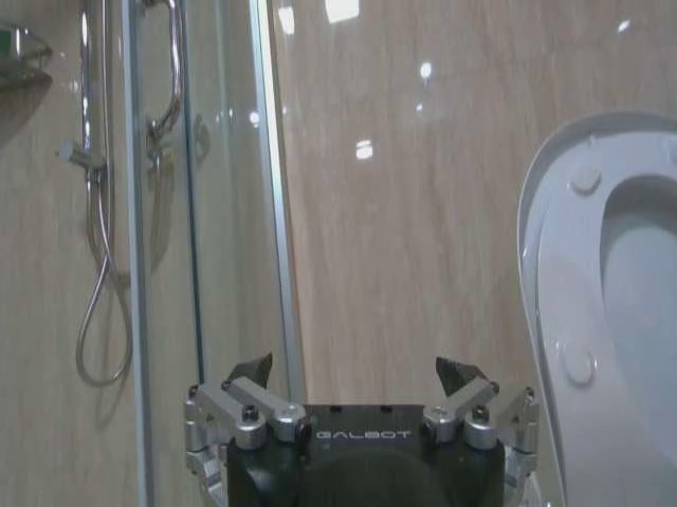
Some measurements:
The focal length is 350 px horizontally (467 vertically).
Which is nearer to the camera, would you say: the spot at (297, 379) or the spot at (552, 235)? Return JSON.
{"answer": "spot at (552, 235)"}
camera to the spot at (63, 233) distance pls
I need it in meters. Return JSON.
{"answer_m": 0.873}
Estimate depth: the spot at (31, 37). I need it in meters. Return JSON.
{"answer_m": 0.847}
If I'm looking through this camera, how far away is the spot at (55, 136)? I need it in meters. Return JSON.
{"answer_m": 0.899}
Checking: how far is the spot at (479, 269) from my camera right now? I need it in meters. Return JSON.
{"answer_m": 0.757}
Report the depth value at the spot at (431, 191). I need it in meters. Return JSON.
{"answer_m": 0.805}
